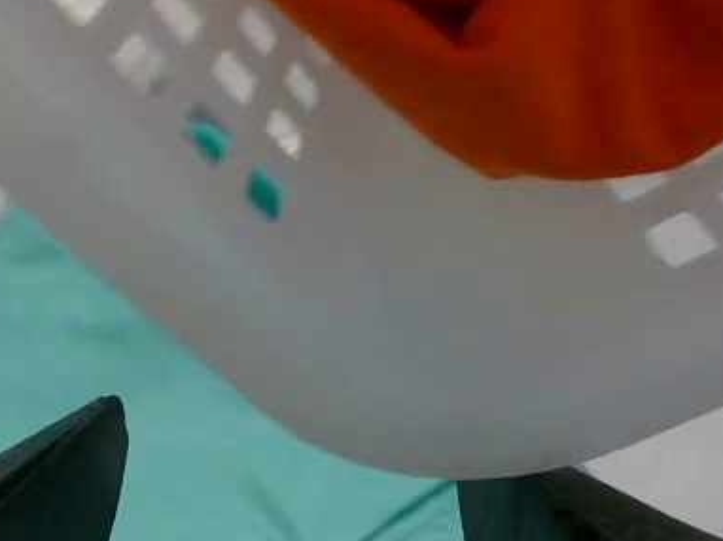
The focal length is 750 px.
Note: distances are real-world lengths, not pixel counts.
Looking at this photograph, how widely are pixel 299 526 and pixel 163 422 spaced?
73mm

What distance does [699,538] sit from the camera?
8.1cm

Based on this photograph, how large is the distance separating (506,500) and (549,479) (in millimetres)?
10

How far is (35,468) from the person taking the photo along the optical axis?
0.099m

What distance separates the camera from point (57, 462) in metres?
0.105

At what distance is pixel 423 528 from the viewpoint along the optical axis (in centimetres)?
27.9

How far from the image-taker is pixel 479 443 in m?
0.096

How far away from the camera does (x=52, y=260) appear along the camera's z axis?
0.654 feet

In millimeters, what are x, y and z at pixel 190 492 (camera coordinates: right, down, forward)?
(-62, 80, 259)

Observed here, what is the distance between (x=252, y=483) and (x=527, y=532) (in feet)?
0.588

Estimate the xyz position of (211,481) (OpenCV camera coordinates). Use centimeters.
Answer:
(-5.3, 7.5, 25.6)

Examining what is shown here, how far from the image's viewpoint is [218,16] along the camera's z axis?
0.167m

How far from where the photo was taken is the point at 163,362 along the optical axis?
0.223 meters

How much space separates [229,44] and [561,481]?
0.394 feet

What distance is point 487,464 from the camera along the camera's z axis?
97 millimetres

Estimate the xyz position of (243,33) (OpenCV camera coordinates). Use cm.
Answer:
(-2.7, -5.3, 16.9)
